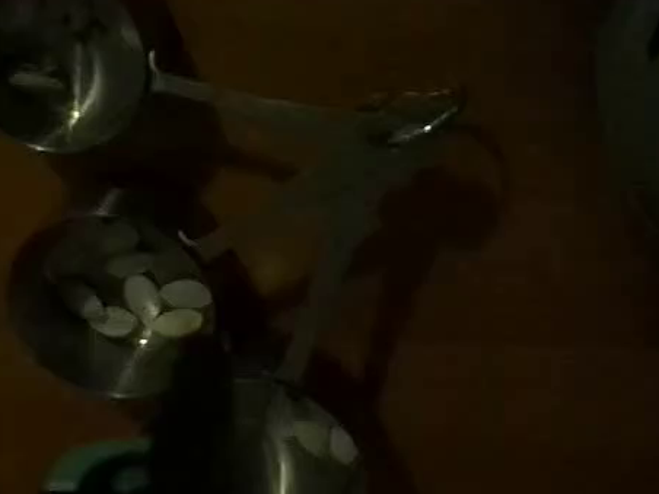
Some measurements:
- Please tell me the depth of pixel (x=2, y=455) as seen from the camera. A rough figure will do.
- About 43 centimetres.
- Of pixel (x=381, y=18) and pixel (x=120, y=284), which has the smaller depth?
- Pixel (x=381, y=18).
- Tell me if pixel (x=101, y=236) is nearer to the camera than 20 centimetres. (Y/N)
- N.
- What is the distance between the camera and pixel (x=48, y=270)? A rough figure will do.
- About 38 centimetres.
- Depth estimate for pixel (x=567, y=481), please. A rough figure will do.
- About 41 centimetres.
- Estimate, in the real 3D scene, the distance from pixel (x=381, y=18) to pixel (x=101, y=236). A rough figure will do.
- About 12 centimetres.
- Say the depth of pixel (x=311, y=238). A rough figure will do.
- About 37 centimetres.
